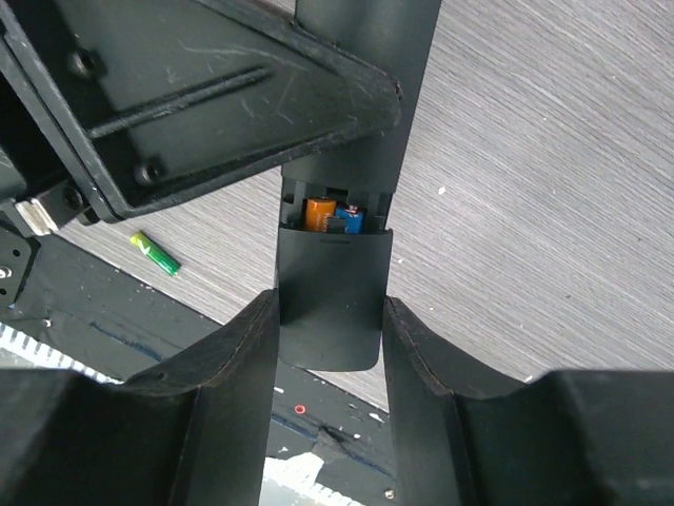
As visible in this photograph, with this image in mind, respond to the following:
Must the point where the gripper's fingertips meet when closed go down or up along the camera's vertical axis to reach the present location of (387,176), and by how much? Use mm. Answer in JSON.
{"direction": "up", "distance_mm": 42}

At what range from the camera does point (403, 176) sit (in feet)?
0.98

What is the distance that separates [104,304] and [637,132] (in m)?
0.43

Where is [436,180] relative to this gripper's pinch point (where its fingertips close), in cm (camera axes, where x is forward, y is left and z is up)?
(15.0, -7.4, 7.0)

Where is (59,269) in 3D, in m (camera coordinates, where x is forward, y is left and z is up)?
(0.335, 0.229, -0.014)

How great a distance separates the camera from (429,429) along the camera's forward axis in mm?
68

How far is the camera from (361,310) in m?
0.14

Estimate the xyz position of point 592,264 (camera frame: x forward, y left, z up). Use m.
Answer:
(0.316, -0.196, -0.009)

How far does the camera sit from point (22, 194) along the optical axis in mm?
100

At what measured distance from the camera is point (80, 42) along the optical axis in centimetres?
10.1

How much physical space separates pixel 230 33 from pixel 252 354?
78mm

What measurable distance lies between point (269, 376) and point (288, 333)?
32 millimetres

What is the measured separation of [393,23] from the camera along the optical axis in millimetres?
107

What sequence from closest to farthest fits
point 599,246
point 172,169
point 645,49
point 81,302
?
point 172,169, point 645,49, point 599,246, point 81,302

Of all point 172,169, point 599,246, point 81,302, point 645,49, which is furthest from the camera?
point 81,302

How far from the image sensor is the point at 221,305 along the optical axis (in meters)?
0.34

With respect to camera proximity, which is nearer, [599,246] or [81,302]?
[599,246]

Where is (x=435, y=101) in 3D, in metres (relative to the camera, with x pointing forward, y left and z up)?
(0.281, -0.066, 0.103)

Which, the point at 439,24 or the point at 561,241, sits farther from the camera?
the point at 561,241

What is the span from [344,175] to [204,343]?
0.07 meters

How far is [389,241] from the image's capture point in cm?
14.0

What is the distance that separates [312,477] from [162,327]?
0.20 m

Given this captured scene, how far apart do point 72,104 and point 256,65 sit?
0.147 ft

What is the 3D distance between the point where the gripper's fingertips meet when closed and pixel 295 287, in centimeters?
1.6

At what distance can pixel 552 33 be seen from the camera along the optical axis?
263 mm

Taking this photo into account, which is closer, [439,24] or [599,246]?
[439,24]

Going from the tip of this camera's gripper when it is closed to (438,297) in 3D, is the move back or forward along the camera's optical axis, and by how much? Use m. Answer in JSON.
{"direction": "forward", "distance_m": 0.182}
